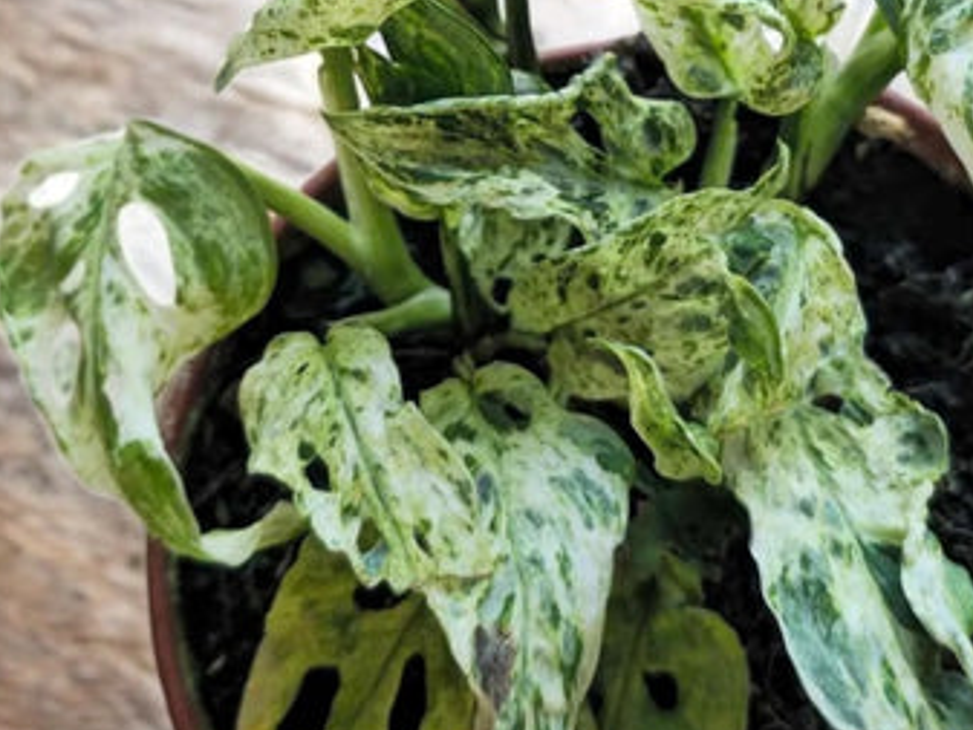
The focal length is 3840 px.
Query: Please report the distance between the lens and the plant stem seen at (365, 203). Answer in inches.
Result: 17.2
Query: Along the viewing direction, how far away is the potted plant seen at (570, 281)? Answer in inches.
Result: 16.2
